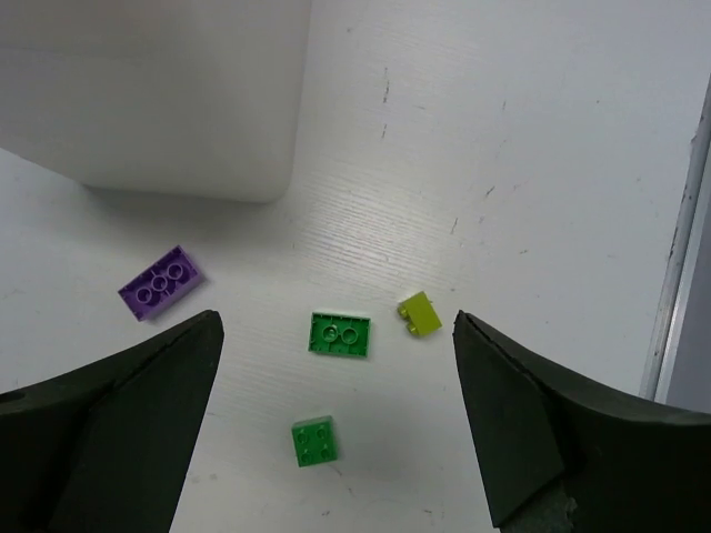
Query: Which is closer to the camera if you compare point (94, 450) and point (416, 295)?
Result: point (94, 450)
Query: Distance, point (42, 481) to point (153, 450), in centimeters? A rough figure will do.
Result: 4
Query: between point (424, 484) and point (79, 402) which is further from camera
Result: point (424, 484)
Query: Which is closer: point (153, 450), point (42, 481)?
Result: point (42, 481)
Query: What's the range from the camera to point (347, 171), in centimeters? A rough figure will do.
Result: 38
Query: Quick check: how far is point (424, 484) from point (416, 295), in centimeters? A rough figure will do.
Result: 16
